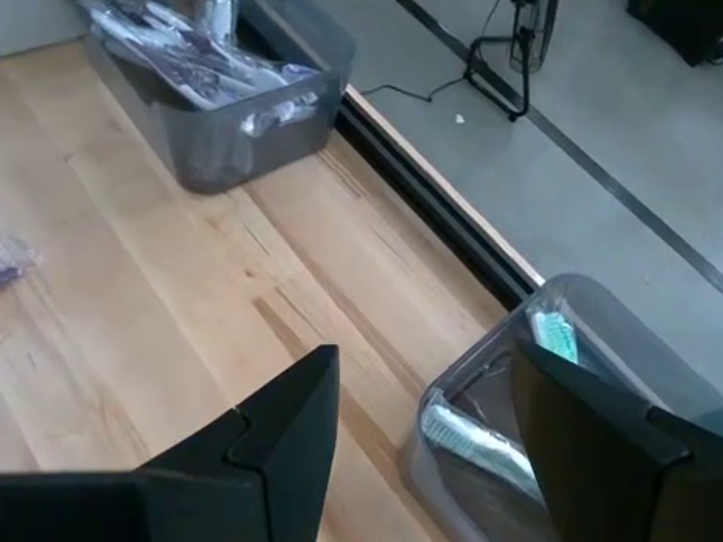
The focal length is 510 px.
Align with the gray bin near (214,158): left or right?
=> Confirmed: left.
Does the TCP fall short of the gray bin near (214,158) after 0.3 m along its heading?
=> No.
